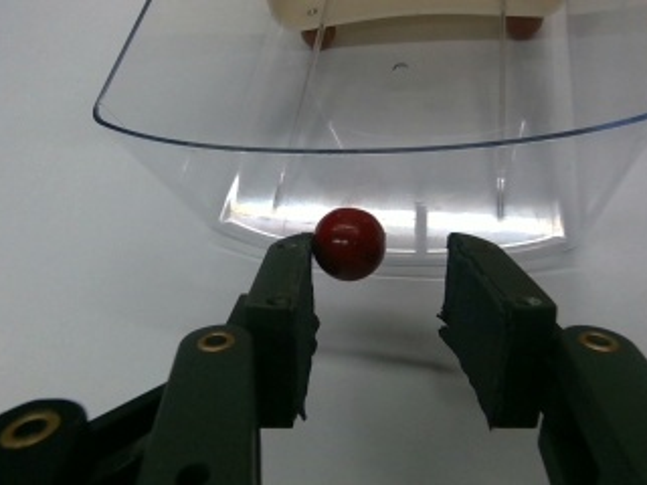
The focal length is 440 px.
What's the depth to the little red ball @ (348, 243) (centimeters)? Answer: Close to 9.0 cm.
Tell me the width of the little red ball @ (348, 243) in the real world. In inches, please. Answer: Approximately 0.6 in.
